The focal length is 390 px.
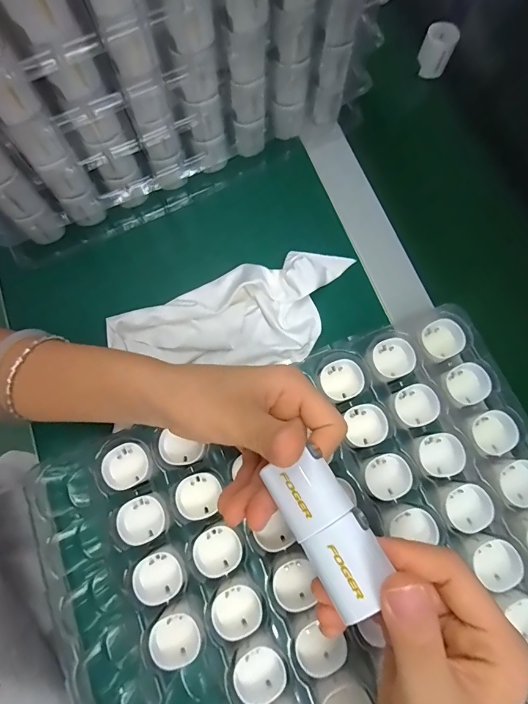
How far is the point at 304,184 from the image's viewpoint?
15.43 inches

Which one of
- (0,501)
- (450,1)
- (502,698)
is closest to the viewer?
(502,698)

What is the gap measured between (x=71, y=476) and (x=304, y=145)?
0.350 metres

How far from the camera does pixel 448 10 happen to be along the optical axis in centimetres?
107.7

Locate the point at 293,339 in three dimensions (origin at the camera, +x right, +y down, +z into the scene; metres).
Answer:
(0.023, -0.010, 0.309)

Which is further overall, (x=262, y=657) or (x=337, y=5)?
(x=337, y=5)

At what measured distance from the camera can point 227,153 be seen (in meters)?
0.335

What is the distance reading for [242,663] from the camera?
9.35 inches

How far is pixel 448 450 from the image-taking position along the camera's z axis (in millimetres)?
273

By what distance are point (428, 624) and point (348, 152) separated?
0.374 metres

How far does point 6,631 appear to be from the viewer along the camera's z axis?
0.257 metres

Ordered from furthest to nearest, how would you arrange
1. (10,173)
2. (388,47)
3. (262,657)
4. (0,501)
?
(388,47) > (0,501) > (10,173) > (262,657)

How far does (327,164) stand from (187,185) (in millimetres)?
137

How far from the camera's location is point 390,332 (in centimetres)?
28.2

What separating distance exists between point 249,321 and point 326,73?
0.221 meters

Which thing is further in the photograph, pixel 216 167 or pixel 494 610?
pixel 216 167

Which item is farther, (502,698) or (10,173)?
(10,173)

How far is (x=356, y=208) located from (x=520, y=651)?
1.176 ft

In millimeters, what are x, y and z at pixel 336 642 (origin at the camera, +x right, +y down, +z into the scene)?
(46, 185, 247)

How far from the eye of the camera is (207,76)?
0.907 feet

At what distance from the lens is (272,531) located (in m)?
0.260

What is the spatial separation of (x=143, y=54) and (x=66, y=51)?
1.86 inches

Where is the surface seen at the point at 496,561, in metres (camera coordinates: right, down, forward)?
(0.153, 0.138, 0.255)
